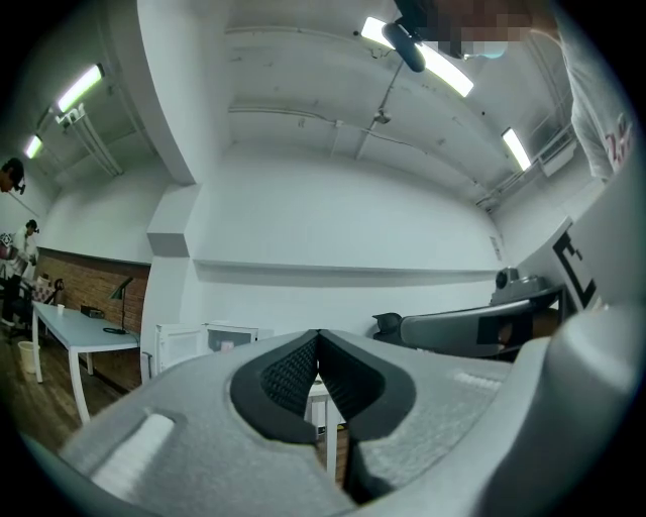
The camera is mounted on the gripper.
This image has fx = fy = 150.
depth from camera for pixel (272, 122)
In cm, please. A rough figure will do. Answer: That's 147 cm.
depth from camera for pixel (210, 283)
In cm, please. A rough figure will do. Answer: That's 114 cm.
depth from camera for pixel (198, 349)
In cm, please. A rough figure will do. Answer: That's 64 cm.
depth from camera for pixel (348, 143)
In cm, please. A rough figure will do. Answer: That's 178 cm.
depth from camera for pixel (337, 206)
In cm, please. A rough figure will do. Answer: That's 152 cm.
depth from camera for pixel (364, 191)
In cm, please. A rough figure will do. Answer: That's 170 cm.
